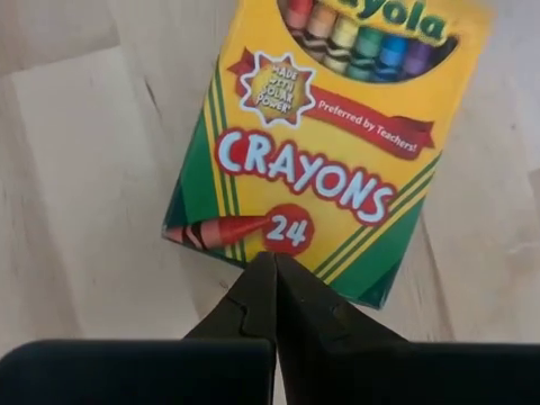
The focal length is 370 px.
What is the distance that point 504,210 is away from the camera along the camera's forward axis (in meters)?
0.143

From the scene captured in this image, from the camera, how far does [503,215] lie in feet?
0.468

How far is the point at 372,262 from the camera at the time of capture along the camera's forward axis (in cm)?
11.5

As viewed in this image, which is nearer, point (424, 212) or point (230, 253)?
point (230, 253)

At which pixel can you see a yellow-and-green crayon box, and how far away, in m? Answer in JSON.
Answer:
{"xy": [320, 145], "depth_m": 0.112}

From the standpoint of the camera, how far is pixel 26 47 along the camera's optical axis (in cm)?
11.7

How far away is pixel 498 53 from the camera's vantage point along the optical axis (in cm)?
14.1

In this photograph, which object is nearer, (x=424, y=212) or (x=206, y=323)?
(x=206, y=323)

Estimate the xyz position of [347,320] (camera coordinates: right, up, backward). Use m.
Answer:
(0.014, -0.021, -0.067)

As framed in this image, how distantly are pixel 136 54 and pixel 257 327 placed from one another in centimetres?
10.3

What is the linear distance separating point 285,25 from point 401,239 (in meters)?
0.074

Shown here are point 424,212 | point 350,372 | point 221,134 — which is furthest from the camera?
point 424,212

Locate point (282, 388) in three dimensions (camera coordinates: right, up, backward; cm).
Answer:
(0.4, -6.7, -13.1)

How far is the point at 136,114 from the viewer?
0.123m

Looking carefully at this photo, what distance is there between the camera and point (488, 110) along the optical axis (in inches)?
5.54

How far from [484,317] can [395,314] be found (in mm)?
35

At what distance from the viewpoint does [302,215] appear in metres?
0.112

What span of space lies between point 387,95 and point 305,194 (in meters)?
0.039
